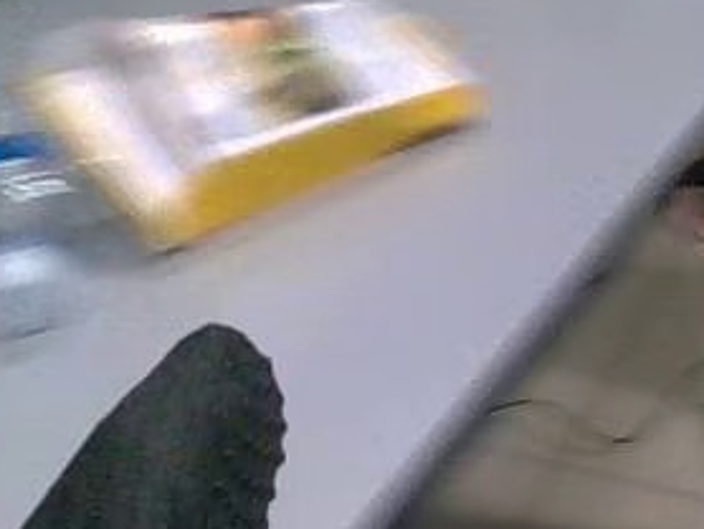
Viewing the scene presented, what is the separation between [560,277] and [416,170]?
0.12 metres

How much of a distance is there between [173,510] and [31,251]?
40.0 cm

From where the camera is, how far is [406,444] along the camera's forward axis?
30.5cm

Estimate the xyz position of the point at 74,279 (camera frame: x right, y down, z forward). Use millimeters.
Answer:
(-111, 6, 424)

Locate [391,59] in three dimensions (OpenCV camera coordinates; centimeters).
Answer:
(2.0, -10.0, 50.1)

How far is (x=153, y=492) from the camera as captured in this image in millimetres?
72

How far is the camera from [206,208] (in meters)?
0.44

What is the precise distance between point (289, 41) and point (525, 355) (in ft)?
0.71

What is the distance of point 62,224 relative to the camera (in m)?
0.47

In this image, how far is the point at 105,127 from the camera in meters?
0.45

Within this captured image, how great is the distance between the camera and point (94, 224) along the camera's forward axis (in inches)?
18.50

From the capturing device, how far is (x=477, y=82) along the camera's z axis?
0.57 m

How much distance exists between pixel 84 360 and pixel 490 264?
0.503ft

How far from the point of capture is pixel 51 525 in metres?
0.07

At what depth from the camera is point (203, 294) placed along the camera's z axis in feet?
1.31

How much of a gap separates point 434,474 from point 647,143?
24.0 centimetres

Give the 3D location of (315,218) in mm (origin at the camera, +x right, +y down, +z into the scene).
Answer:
(-15, -20, 448)
